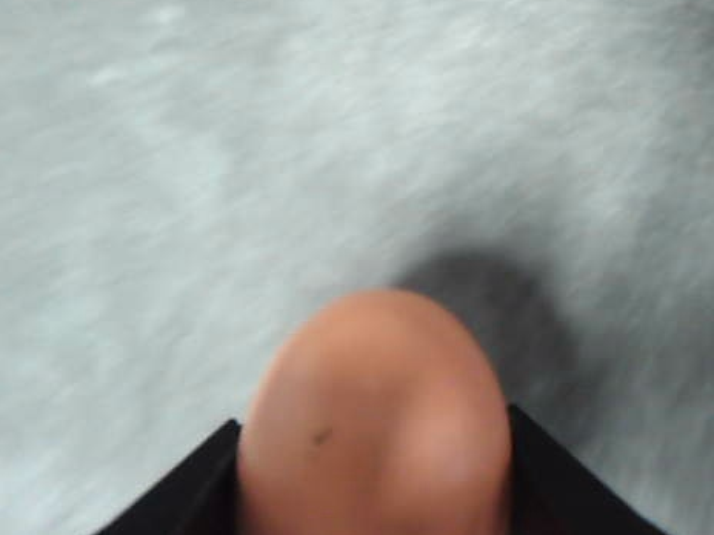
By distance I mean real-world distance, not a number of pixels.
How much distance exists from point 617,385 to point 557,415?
0.012m

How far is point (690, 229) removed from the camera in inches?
4.84

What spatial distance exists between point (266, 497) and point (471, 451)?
2.8cm

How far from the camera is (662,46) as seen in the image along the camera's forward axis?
0.126 m

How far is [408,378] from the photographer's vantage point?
0.093 m

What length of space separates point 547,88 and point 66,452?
0.130 metres

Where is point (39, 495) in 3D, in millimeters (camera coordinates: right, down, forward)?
(-73, 53, 161)

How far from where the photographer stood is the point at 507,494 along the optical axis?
9.7 centimetres

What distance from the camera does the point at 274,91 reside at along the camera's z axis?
149 millimetres

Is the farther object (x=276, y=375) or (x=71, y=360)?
(x=71, y=360)

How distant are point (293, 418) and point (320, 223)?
59mm

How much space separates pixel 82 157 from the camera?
16.2 cm

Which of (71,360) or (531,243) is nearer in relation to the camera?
(531,243)

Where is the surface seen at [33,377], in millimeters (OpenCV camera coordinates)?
(-75, 26, 163)

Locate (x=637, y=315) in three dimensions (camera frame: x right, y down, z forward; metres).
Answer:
(0.051, 0.009, 0.125)

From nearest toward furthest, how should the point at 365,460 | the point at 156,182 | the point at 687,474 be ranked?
1. the point at 365,460
2. the point at 687,474
3. the point at 156,182

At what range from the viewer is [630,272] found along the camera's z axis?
12.6 cm

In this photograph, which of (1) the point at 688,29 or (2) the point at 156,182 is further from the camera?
(2) the point at 156,182

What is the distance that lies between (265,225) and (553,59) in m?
0.066

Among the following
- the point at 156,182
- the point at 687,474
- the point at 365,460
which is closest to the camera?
the point at 365,460

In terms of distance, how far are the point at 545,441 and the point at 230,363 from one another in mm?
70

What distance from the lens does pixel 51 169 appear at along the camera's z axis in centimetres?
16.5

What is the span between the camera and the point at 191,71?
0.155 m
